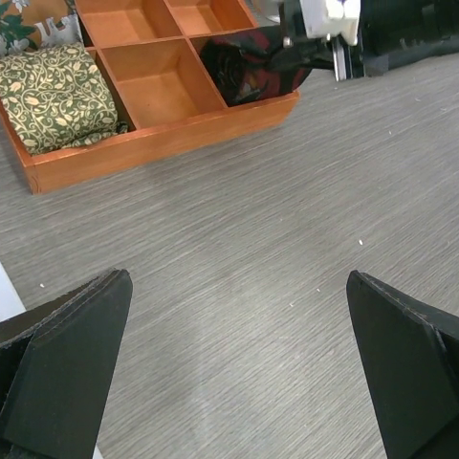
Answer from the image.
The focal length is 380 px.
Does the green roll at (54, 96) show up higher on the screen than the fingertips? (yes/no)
Yes.
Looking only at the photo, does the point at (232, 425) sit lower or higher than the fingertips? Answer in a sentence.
The point at (232, 425) is lower in the photo.
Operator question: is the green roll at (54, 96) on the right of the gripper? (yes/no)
No.
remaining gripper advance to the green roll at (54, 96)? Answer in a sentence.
It's 150 mm.
